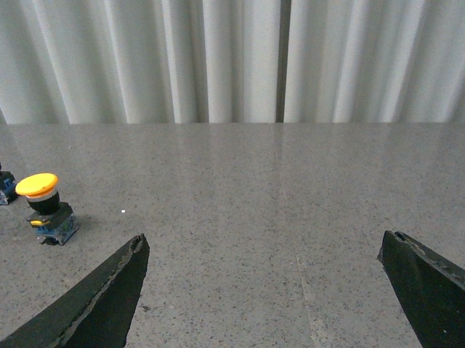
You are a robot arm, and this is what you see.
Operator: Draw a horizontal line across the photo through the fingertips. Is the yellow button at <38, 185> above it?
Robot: Yes.
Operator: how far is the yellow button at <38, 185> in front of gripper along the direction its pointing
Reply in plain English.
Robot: In the gripper's forward direction, the gap from the tips to the yellow button at <38, 185> measures 7.1 in.
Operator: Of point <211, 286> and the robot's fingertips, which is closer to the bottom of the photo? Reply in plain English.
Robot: Point <211, 286> is closer to the bottom edge than the robot's fingertips.
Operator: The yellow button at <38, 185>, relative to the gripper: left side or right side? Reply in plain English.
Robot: To grasp the yellow button at <38, 185>, the jaws have to slide left.
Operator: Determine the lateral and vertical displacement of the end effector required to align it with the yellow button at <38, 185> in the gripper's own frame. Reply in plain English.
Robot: In gripper coordinates, pointing the fingers straight at the yellow button at <38, 185> calls for a shift of 8.4 in left and 3.5 in down.
